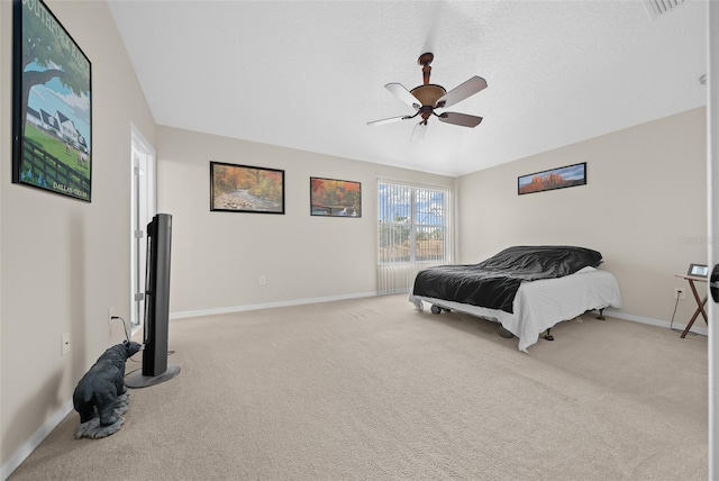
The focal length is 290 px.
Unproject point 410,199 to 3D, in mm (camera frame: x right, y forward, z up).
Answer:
(997, 5598, 800)

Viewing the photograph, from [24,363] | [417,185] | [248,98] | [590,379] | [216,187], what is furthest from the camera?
[417,185]

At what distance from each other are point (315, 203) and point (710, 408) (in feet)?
14.1

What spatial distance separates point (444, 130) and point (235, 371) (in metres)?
3.79

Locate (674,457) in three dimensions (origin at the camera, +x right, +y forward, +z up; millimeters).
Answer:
(1430, 1302, -986)

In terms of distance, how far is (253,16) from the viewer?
2.18 meters

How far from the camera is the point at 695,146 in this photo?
304cm

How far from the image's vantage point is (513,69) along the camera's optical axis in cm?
270

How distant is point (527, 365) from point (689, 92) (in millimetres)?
3207

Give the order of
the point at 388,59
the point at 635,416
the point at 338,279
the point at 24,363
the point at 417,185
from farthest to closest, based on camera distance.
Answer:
the point at 417,185 > the point at 338,279 > the point at 388,59 > the point at 635,416 > the point at 24,363

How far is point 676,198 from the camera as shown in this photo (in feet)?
10.4

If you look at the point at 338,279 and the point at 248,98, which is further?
the point at 338,279

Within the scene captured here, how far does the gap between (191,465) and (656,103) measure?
497 cm

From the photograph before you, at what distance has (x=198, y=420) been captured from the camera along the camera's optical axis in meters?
1.59

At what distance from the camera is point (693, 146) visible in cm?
305

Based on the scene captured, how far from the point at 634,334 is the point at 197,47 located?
502 cm

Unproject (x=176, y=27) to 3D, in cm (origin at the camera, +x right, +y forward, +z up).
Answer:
(-145, 227, 169)

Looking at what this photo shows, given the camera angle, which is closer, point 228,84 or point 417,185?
point 228,84

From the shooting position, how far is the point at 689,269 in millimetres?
2904

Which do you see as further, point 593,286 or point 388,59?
point 593,286

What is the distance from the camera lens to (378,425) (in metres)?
1.55

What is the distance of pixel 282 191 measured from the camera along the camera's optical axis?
4.30 m

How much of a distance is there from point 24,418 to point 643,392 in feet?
11.2
